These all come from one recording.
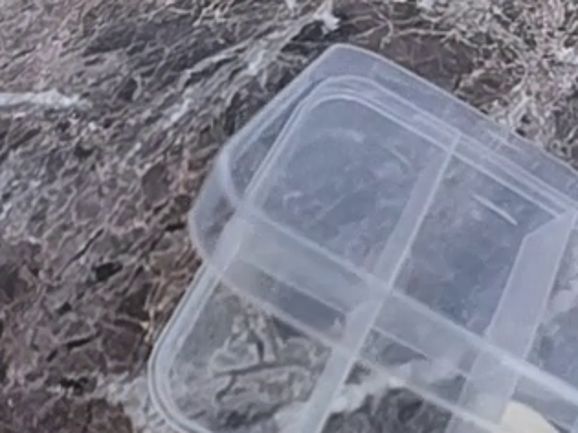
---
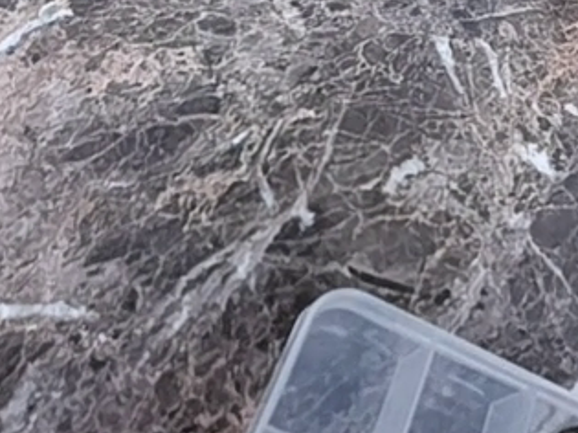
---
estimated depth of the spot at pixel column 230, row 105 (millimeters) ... 161
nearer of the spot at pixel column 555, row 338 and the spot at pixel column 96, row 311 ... spot at pixel column 96, row 311
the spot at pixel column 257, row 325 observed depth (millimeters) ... 136
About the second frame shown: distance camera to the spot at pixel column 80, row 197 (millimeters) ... 140
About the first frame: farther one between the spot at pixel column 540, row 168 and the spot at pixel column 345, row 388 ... spot at pixel column 540, row 168
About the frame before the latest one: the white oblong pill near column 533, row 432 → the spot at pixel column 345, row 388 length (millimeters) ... 36
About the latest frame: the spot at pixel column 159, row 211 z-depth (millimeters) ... 143
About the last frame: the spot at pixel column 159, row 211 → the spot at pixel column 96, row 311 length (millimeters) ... 27
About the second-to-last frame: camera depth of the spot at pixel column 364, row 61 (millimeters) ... 129
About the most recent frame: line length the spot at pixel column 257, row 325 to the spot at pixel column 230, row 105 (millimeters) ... 59
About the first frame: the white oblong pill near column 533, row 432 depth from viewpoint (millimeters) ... 105
